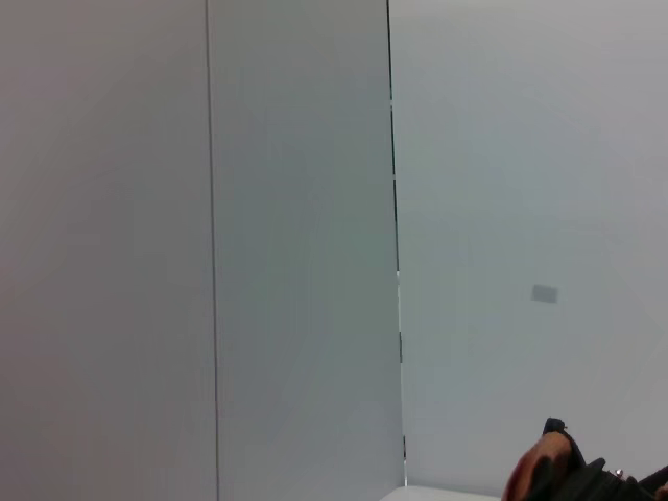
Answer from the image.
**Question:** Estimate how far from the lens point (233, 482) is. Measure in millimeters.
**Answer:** 625 millimeters

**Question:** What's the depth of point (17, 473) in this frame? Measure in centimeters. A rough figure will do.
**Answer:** 43 centimeters

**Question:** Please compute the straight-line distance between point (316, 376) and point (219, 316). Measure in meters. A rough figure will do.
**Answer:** 0.19 meters

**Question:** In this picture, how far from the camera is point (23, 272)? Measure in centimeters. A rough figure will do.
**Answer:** 45 centimeters

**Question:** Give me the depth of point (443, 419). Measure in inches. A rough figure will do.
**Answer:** 36 inches

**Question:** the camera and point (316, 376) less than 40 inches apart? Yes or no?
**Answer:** Yes

